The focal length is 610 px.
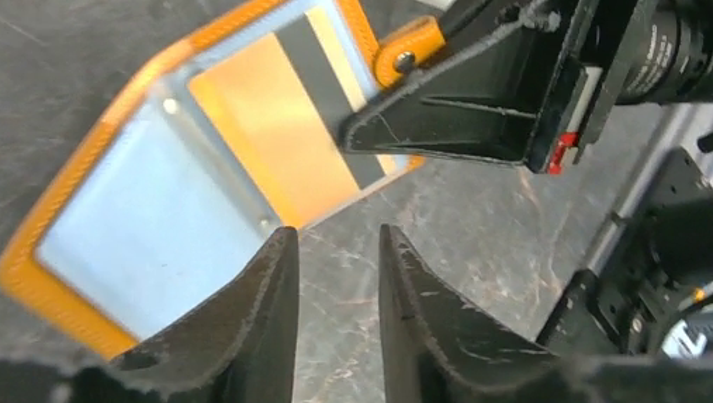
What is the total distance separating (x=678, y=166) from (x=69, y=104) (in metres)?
0.475

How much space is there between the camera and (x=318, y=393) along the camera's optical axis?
1.037 feet

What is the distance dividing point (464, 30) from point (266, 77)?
0.081 metres

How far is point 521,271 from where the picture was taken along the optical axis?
0.409 meters

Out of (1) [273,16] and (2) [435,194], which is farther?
(2) [435,194]

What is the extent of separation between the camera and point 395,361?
102mm

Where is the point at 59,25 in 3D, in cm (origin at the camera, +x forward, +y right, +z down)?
(28.6, -14.4, -8.5)

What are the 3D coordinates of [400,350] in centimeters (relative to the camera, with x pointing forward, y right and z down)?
(9.5, 0.7, 2.3)

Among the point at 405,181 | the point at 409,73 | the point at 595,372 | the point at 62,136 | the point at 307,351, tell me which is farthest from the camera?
the point at 405,181

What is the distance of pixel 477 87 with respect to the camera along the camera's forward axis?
243 mm

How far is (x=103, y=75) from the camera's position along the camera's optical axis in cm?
29.2

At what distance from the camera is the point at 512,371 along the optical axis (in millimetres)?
68

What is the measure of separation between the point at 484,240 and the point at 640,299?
137 millimetres

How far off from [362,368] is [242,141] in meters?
0.163

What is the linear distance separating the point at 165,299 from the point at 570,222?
322 mm

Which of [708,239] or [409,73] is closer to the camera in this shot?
[409,73]

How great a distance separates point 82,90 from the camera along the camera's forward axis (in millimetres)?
285

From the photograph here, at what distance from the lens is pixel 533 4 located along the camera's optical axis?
219mm

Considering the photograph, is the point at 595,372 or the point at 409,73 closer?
the point at 595,372

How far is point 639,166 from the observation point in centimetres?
50.5

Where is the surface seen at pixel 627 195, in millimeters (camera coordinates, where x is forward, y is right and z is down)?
(487, 216, -5)

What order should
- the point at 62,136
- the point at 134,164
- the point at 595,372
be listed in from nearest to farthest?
1. the point at 595,372
2. the point at 134,164
3. the point at 62,136

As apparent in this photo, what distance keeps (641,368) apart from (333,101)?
202 mm
